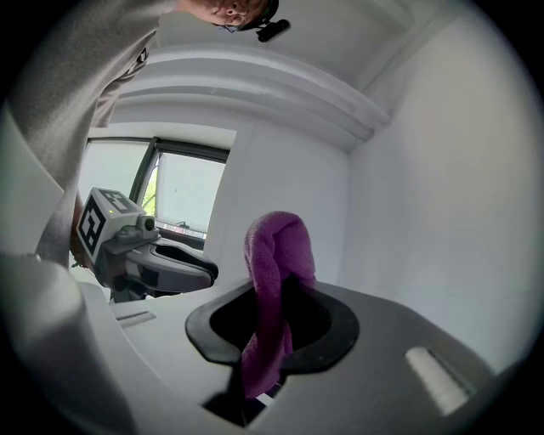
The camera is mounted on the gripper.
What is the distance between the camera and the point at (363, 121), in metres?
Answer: 0.801 m
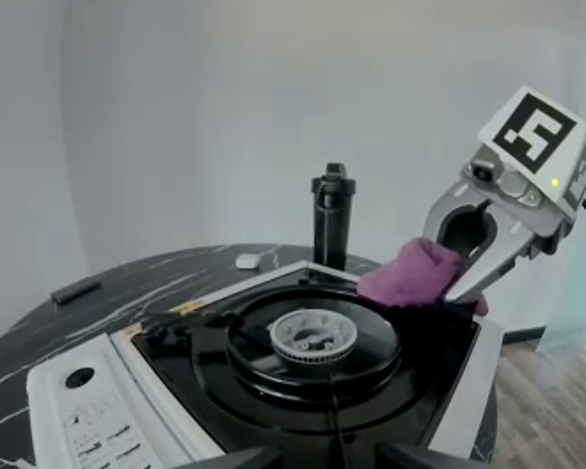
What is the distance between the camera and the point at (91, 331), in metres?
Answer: 0.354 m
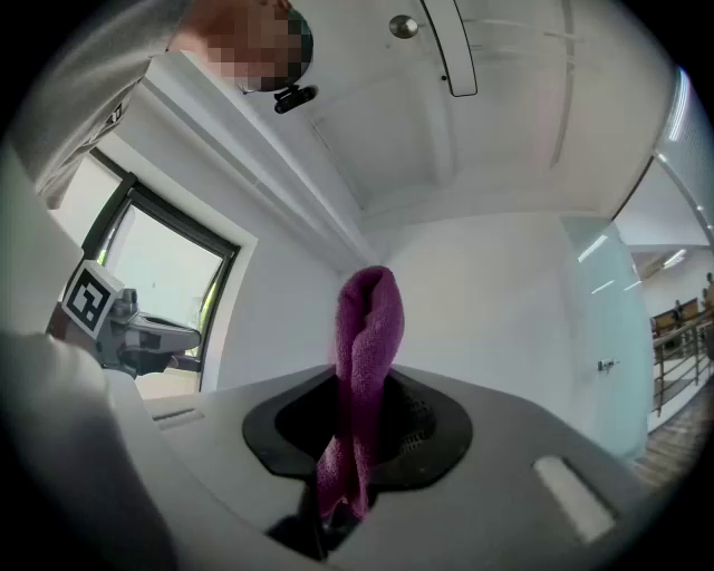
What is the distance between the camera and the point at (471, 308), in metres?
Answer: 1.237 m
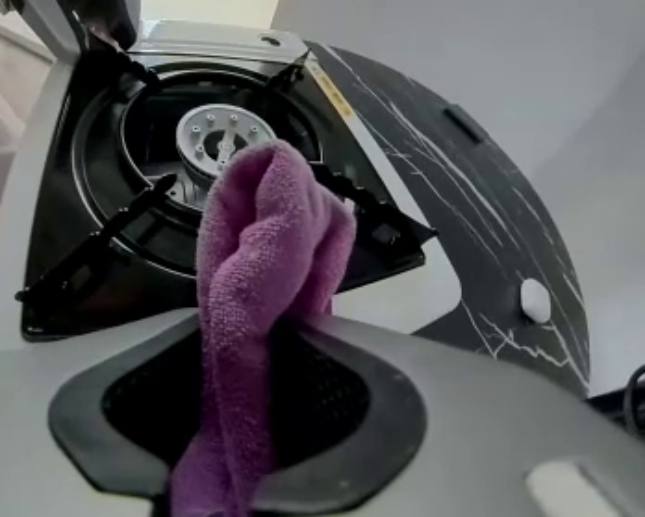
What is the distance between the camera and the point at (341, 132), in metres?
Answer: 0.212 m
